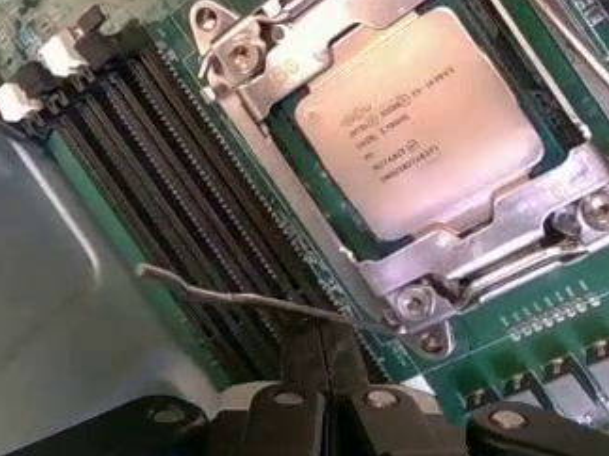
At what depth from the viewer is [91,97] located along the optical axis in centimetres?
18.4

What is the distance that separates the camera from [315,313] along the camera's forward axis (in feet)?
0.608

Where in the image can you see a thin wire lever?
(225, 296)

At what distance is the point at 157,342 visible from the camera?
0.207 meters

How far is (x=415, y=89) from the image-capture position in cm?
15.5

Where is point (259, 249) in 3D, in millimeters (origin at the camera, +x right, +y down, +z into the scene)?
(-12, 5, 188)

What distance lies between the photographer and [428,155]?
160 mm

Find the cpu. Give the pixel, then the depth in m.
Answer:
(419, 125), 0.158 m

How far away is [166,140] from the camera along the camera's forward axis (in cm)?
18.3

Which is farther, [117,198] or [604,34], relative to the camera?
[117,198]

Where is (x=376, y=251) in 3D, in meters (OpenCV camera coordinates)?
(0.016, 0.005, 0.176)

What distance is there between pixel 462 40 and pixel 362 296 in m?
0.068

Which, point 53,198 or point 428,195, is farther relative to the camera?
point 53,198

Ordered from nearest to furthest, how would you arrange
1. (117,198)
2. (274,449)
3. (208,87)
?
(274,449) < (208,87) < (117,198)

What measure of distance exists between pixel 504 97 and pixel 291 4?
4.9 cm

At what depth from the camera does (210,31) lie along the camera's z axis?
6.79 inches

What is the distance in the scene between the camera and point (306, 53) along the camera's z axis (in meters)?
0.160

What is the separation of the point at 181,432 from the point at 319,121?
82mm

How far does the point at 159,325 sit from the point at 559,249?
0.354 ft
